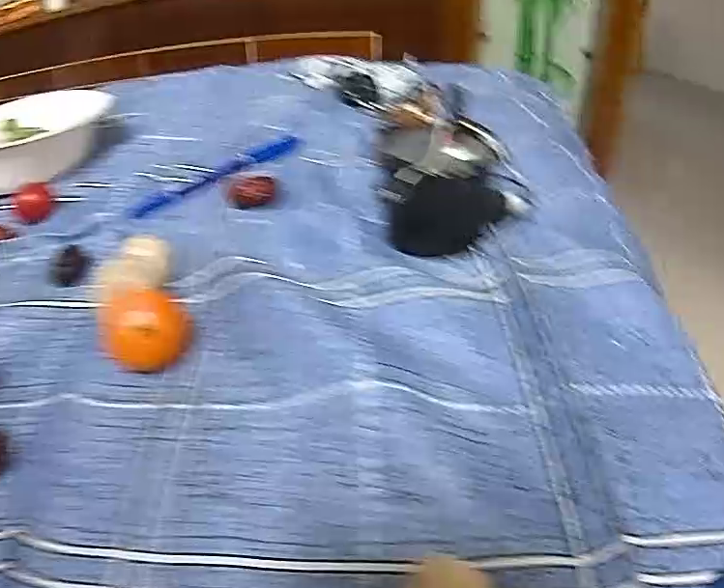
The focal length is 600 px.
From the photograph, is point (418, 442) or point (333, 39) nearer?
point (418, 442)

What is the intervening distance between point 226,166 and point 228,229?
0.082 m

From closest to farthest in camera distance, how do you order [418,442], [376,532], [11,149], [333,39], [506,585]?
1. [506,585]
2. [376,532]
3. [418,442]
4. [11,149]
5. [333,39]

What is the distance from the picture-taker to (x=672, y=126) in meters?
2.814

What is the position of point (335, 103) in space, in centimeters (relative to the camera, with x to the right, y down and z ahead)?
(-2.2, -17.0, 50.6)

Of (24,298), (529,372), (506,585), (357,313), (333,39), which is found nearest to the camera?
(506,585)

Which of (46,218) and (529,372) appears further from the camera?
(46,218)

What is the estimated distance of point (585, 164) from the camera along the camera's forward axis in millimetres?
391

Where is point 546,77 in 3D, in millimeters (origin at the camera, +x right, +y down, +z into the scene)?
(333, -423, 1030)

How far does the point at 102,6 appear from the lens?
2.954 feet

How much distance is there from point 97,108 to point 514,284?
1.169 feet

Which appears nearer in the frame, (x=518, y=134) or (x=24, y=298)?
(x=24, y=298)

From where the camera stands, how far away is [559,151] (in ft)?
1.309

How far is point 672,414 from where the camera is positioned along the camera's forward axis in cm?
20.9

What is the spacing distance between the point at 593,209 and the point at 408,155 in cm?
11.7

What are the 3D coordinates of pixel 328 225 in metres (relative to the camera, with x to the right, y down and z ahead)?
(-0.019, -0.040, 0.339)

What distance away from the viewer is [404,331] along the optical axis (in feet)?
0.871

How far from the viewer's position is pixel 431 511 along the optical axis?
189mm

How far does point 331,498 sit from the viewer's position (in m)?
0.196

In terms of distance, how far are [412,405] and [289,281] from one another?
0.320 ft

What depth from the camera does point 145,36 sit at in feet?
3.058

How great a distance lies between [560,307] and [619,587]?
0.451 feet

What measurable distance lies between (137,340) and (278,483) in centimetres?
8.9
